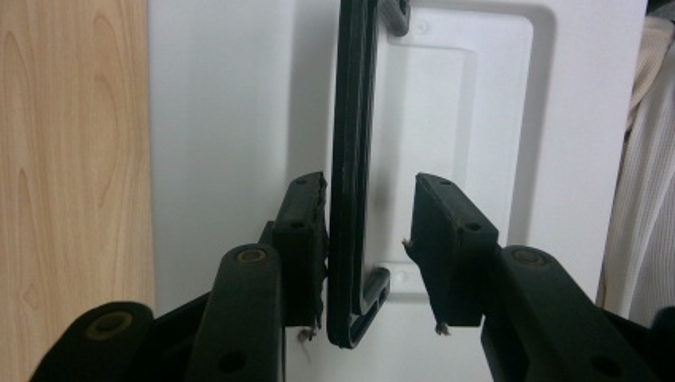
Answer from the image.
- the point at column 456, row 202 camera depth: 8.4 cm
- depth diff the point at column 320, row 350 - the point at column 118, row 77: -12.4 cm
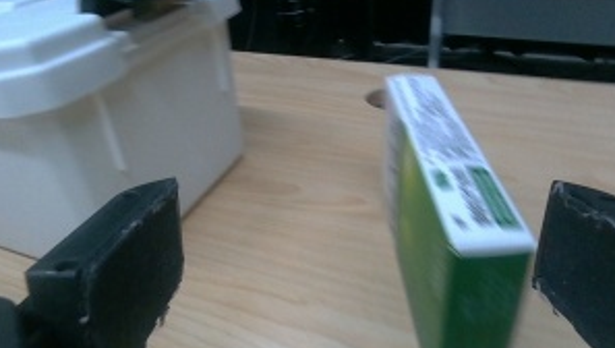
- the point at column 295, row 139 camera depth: 38.8 cm
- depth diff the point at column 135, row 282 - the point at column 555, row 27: -137.0 cm
